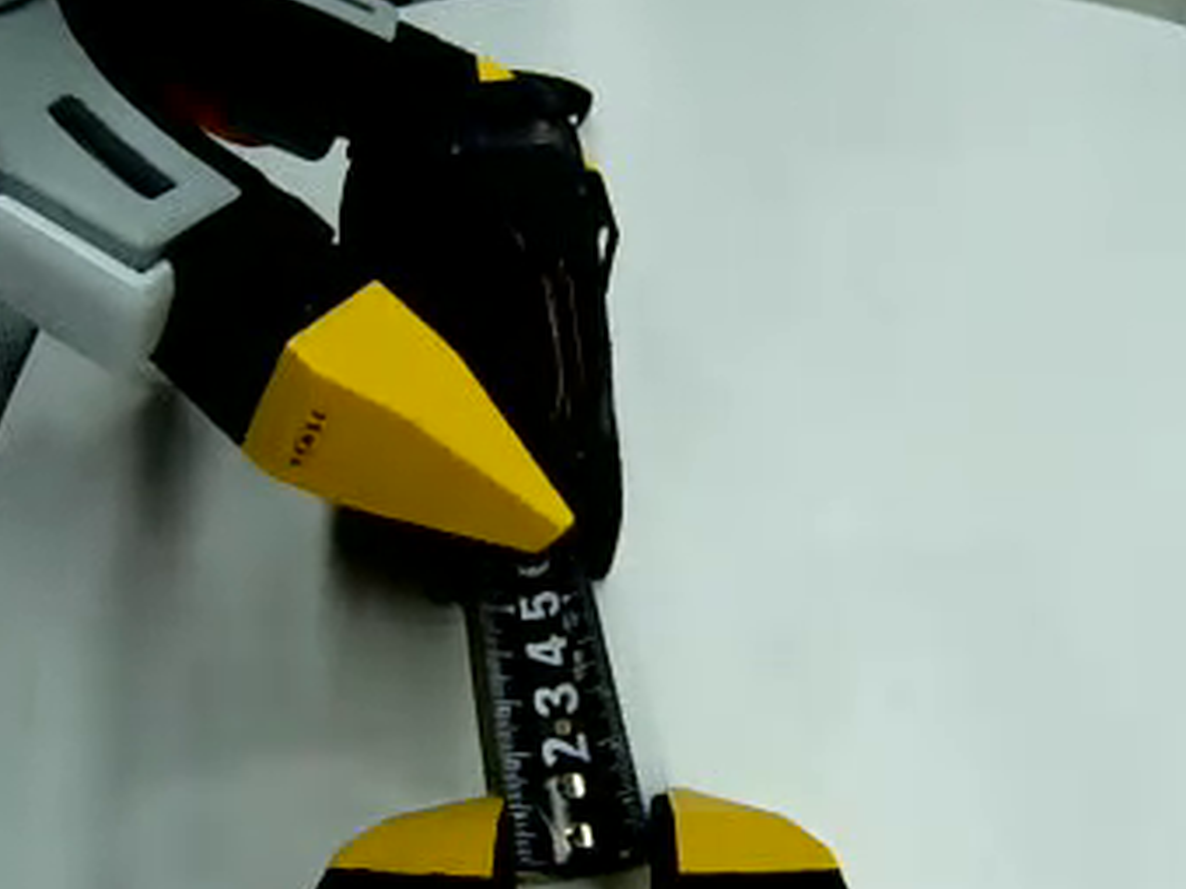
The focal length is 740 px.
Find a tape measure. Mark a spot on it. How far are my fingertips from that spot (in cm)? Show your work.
Where the fingertips would meet: at (605, 770), depth ≈ 12.5 cm
Tape measure: at (558, 754), depth ≈ 11.2 cm
Ahead = object depth - fingertip depth = 11.2 - 12.5 = -1.3 cm
Right of the fingertips ≈ -0.8 cm
Down from the fingertips ≈ -1.0 cm
Total distance = √(ahead² + right² + down²) = √((-1.3)² + (-0.8)² + (-1.0)²) = 1.8 cm
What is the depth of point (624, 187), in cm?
25.5
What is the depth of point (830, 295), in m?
0.21
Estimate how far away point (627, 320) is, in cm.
20.8
